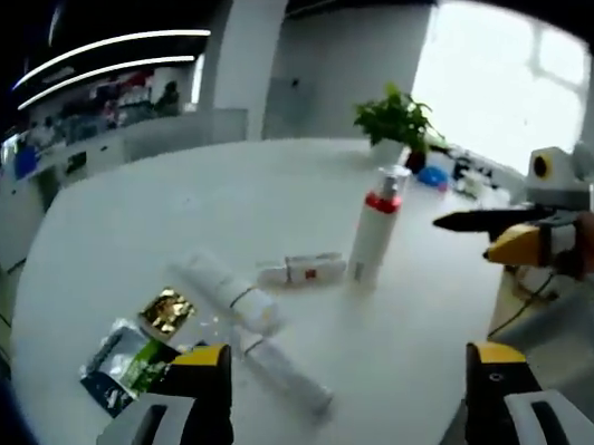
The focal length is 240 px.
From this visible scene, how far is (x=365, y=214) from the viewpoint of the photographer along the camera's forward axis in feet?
0.867

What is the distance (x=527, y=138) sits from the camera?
3.960ft

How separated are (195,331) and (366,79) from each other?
273.5 cm

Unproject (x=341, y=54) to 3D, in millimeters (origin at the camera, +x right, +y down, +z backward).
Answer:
(411, -2040, -2285)

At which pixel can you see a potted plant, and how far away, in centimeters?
(398, 123), 83.4 centimeters

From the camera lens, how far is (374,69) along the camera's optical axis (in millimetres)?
2093

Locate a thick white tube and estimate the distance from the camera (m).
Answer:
(222, 289), 0.255 m

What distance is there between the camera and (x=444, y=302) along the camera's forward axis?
283 millimetres

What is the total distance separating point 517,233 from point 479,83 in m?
2.323

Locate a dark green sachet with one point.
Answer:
[127, 361]

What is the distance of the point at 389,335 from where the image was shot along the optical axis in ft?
0.777

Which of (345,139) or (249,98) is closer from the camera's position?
(345,139)

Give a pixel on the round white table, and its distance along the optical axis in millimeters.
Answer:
[296, 194], 576 millimeters

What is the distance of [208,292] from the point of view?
27.0 cm

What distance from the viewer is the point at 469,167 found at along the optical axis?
111.2 cm

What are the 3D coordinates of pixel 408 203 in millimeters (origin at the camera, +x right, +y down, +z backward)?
(308, -58, -611)

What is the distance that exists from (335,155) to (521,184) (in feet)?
5.356

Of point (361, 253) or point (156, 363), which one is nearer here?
point (156, 363)

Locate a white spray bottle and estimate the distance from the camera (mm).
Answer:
[376,228], 260 mm

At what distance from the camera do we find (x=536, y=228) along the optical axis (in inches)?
4.06

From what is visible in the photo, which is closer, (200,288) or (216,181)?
(200,288)

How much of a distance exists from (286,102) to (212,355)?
3.417 metres

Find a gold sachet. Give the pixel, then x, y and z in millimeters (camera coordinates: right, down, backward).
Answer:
(169, 310), at (-160, 99, -243)
